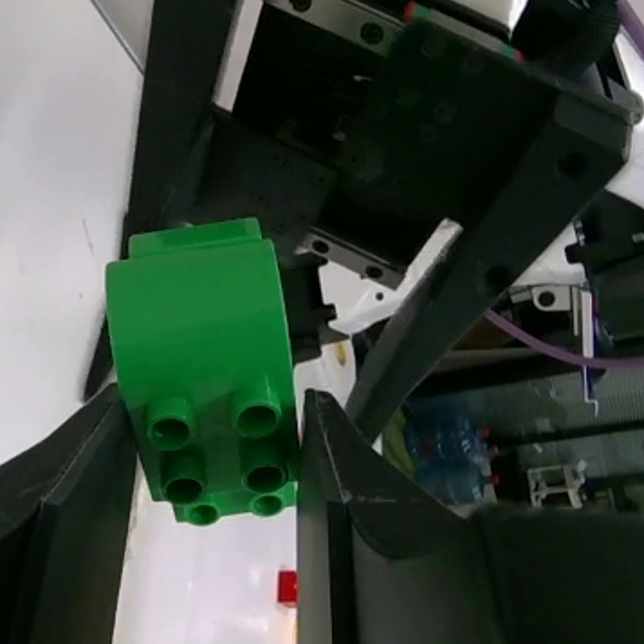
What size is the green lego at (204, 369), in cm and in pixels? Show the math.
Physical size ≈ 6.0 cm
Edges: (183, 228), (226, 515)
Size in the image = √((226 - 183)² + (515 - 228)²) = 290 px
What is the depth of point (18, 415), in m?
0.457
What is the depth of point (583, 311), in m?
0.810
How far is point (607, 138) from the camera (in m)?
0.161
